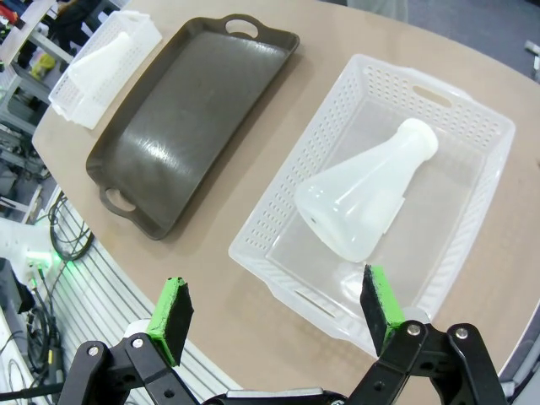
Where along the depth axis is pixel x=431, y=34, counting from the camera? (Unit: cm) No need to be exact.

About 38 cm from the camera.

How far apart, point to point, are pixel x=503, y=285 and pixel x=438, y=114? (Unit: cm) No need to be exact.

They're about 22 cm apart.

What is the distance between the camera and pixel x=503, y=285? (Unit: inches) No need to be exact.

About 11 in.

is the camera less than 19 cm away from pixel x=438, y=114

no

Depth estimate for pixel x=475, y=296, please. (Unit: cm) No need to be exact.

Somewhere near 29 cm.

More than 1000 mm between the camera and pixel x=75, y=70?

no

